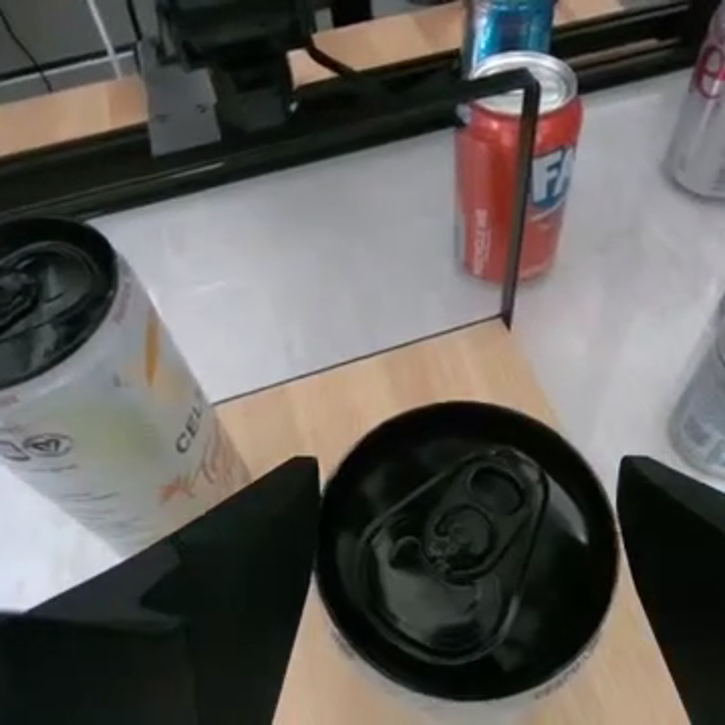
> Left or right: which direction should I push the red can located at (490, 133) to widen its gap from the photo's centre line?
Right
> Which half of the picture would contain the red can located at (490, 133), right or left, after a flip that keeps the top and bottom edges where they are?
Left
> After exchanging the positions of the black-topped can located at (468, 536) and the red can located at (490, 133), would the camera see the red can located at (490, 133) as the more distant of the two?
No
